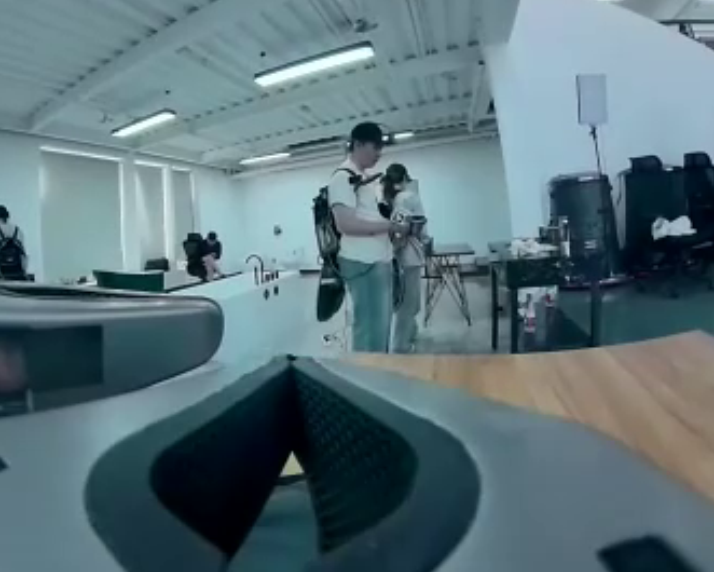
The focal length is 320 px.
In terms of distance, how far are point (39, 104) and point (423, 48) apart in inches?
189.98

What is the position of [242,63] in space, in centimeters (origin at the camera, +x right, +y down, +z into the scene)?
(-115.7, -232.0, 274.7)

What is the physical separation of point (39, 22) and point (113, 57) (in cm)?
83.4

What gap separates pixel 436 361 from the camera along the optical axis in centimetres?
87.3

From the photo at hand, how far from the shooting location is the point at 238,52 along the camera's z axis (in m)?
2.518

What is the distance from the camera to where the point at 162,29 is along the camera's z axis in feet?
6.001

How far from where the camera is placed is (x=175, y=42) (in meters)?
1.838

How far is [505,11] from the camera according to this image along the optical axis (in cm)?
197.0

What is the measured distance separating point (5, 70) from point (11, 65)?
0.139 meters

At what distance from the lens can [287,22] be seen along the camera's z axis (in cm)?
216.4

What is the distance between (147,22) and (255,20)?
3.075ft

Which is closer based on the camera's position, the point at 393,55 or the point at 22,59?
the point at 22,59

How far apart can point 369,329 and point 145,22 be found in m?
2.941

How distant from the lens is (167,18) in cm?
173.0

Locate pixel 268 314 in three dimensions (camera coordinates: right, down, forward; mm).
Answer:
(-912, 314, 3379)

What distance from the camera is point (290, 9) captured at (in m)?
1.983

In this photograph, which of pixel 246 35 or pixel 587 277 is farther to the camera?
pixel 246 35

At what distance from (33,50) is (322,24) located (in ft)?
9.096

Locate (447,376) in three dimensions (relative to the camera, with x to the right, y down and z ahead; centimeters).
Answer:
(21.1, 21.3, 78.1)

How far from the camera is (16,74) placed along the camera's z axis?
1.707 metres
